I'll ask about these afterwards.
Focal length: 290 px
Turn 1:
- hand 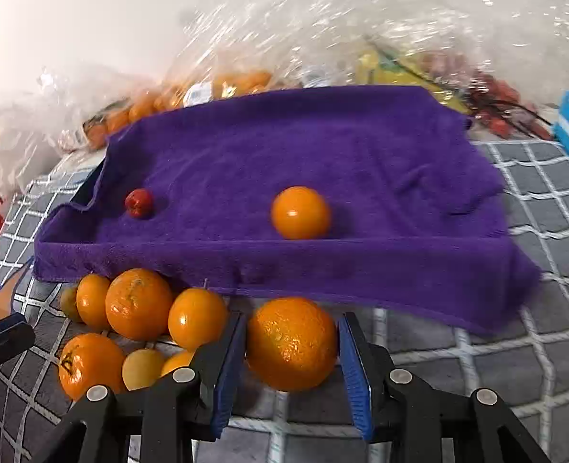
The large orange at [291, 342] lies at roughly 0.101 meters from the camera.
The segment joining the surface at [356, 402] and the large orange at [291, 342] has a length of 0.033 meters.
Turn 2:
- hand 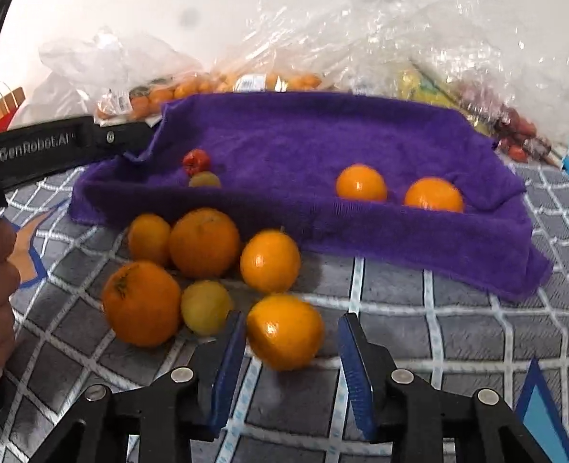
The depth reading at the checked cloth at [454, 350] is 0.116 meters.
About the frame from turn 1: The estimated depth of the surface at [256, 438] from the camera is 0.106 meters.
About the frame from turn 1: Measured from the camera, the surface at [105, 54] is 0.397 meters away.
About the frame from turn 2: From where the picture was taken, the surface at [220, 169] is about 0.253 meters away.
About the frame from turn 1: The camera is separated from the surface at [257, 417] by 0.113 meters.
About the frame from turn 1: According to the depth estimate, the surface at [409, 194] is 0.187 meters from the camera.
